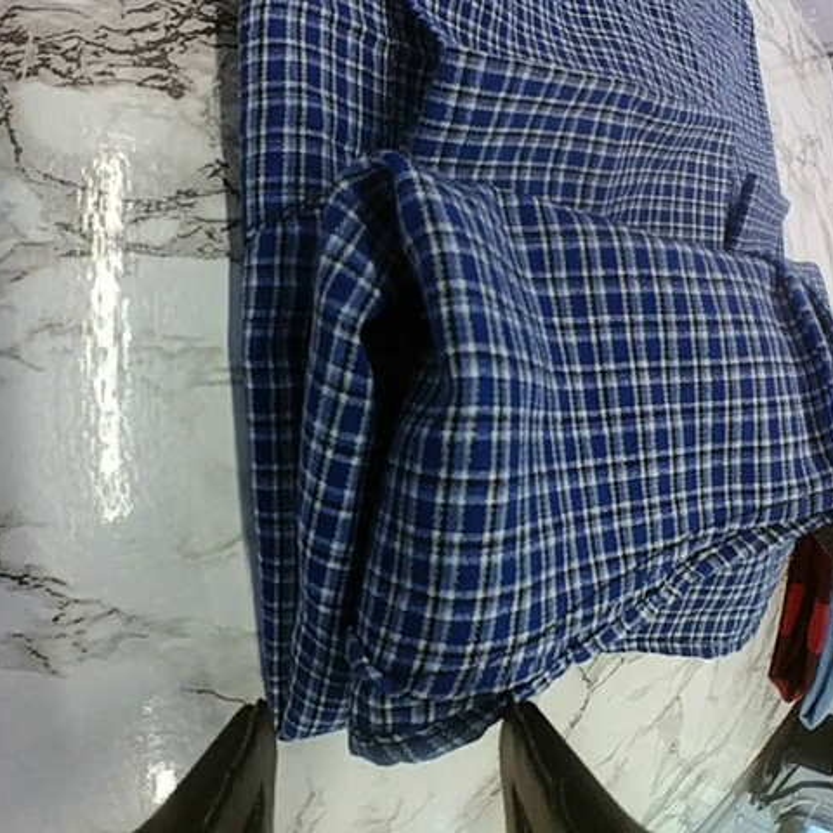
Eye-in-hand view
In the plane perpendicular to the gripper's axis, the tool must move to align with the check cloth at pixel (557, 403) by 2.9 cm to the right and 5.0 cm up.
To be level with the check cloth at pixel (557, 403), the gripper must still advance 2.9 cm.
